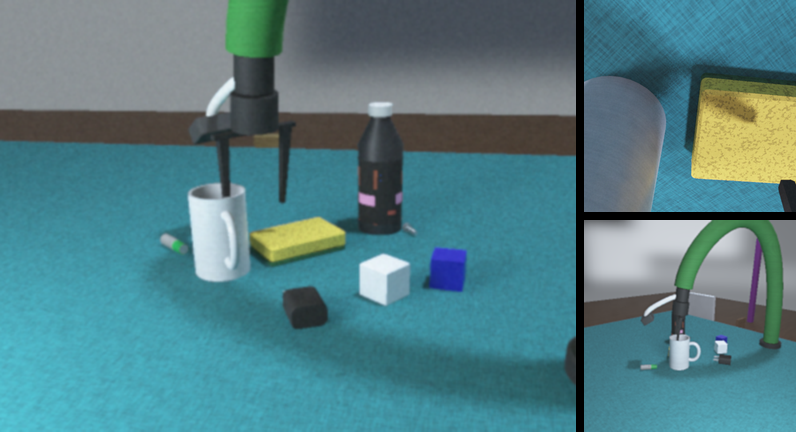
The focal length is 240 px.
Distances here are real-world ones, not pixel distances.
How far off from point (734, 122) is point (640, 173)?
6.0 centimetres

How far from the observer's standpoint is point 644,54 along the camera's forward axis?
0.144 metres

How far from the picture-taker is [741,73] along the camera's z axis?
149mm

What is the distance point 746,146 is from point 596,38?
0.352ft

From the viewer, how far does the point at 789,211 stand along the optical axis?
0.096m

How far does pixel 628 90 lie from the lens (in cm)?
14.3

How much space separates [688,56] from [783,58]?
2.23 inches

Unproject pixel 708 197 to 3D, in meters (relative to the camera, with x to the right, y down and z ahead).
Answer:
(0.016, 0.079, 0.211)

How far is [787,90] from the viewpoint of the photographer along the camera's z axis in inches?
5.39

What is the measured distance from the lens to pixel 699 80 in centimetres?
15.2

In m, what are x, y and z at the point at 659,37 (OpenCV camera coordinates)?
(-0.017, -0.039, 0.138)

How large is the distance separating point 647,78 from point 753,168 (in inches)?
3.50

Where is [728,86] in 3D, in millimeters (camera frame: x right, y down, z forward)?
(21, -11, 135)

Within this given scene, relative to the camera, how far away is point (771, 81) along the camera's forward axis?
14.6cm

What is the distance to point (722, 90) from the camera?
0.130 metres

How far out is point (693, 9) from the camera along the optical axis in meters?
0.130

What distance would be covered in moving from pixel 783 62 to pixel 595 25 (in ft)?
0.358

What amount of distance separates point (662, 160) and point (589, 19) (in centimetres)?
10.9
